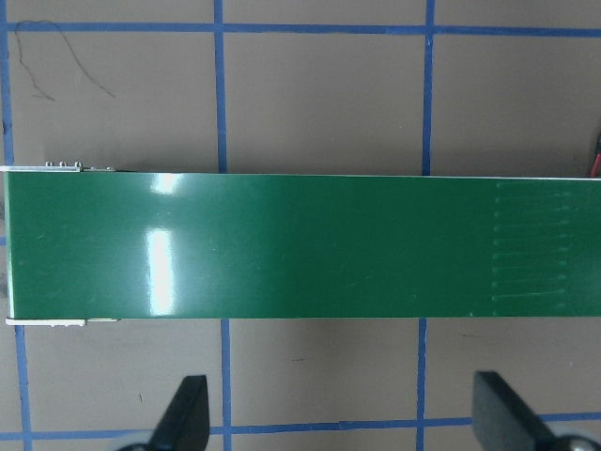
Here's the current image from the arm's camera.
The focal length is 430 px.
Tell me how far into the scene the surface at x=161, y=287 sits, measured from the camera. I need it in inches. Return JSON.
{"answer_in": 18}
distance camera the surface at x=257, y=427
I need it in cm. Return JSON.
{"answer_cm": 53}
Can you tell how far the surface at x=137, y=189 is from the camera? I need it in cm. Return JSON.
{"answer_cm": 44}
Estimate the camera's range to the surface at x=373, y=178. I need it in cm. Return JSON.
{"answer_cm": 45}
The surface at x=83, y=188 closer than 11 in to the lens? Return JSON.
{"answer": false}
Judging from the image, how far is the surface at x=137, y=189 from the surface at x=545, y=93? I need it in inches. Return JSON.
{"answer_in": 19}
